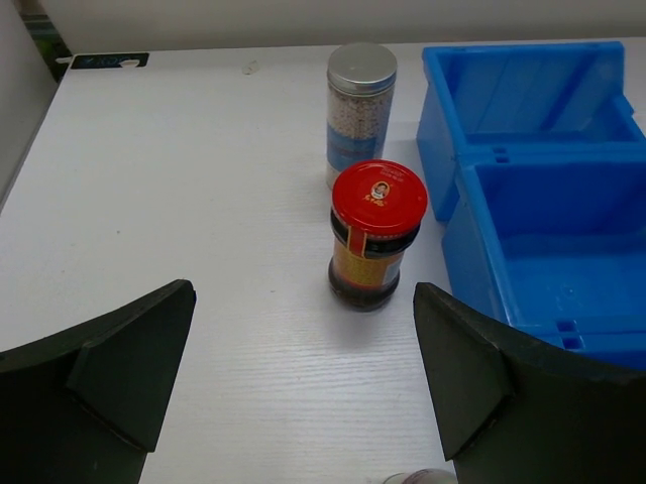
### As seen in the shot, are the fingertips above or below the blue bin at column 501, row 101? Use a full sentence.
In the shot, the fingertips are below the blue bin at column 501, row 101.

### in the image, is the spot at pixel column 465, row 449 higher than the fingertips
No.

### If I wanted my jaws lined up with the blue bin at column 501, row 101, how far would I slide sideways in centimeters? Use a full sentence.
The left/right displacement of the blue bin at column 501, row 101 relative to the tool tip is 21.4cm to the right.

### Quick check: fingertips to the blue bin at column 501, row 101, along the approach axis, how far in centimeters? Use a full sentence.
Along the gripper's pointing direction, the blue bin at column 501, row 101 lies ahead of the fingertips by 33.0cm.

